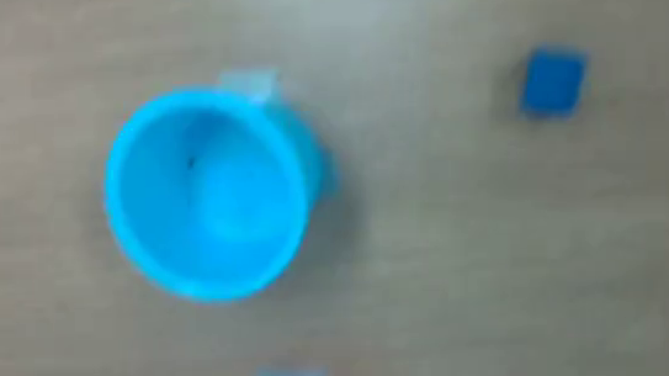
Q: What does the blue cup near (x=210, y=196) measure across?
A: 10 cm.
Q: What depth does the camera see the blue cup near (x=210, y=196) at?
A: 43 cm.
